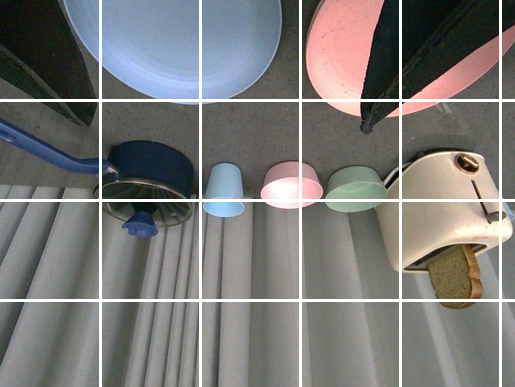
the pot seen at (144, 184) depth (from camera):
506 mm
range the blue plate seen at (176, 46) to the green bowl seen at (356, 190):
443 mm
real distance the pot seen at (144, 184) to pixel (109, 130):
111 mm
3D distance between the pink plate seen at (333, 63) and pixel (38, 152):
400 mm
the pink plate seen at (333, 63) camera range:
388 mm
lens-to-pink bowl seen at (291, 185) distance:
645 mm
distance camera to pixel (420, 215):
535 mm
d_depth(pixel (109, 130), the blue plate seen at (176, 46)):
142 mm
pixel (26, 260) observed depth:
615 mm
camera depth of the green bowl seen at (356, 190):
659 mm
